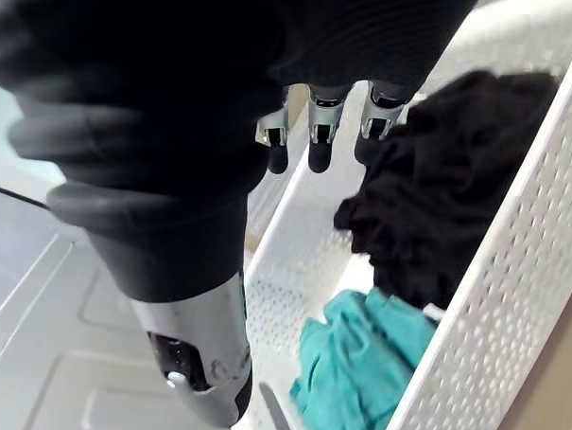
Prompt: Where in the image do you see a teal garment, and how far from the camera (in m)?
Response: column 364, row 363, 0.24 meters

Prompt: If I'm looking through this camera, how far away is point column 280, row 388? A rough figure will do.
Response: 0.34 meters.

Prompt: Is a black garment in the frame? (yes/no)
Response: Yes.

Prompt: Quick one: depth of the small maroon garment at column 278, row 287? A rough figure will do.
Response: Not in view.

